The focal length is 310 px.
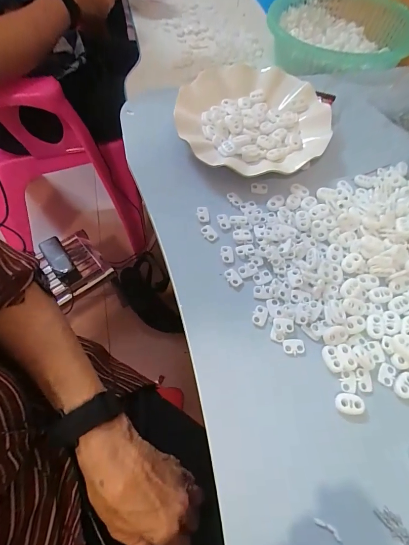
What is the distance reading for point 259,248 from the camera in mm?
304

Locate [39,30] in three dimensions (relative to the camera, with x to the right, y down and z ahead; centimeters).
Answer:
(-33.0, -48.3, 61.9)

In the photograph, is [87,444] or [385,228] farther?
[385,228]

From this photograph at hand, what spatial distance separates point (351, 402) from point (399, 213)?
19.3 centimetres

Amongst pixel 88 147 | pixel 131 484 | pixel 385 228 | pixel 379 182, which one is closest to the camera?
pixel 131 484

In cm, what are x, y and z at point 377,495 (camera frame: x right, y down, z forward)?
(11.9, 15.4, 21.4)

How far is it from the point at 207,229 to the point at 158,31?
24.12 inches

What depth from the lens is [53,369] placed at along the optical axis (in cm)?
27.8

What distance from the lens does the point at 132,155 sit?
43.7cm

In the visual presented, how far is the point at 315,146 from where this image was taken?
0.347 meters

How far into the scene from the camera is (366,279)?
0.290m

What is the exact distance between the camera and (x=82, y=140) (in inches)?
30.02

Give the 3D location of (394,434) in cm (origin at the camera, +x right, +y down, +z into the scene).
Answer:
(14.2, 12.2, 23.3)

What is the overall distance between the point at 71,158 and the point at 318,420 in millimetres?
830

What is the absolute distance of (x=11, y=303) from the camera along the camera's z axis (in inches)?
11.13

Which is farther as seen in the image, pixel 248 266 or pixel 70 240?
pixel 70 240

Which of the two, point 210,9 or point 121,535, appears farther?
point 210,9

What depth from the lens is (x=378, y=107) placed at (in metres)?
0.409

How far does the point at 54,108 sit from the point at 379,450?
2.549 ft

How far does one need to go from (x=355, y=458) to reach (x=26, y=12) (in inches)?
32.55

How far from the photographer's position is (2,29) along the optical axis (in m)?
0.574

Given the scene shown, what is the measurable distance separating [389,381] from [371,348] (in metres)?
0.028

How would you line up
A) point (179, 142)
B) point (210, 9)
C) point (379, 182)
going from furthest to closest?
point (210, 9), point (179, 142), point (379, 182)
